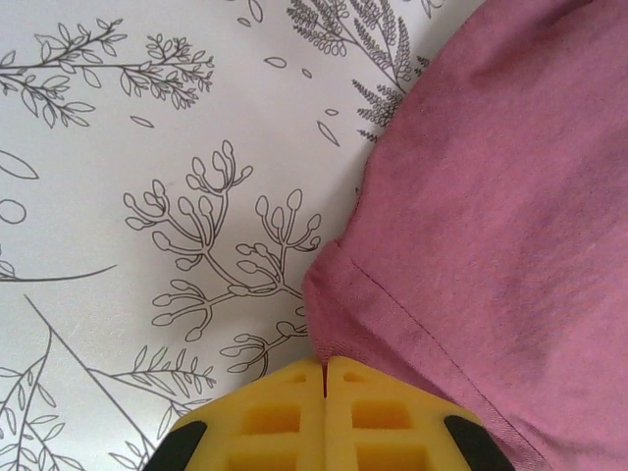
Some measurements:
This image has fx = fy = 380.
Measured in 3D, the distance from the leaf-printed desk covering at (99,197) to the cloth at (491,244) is 11.3 centimetres.
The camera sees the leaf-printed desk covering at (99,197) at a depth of 9.7 centimetres.
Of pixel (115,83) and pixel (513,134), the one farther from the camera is pixel (513,134).
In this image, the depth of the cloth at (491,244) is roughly 12.0 centimetres.
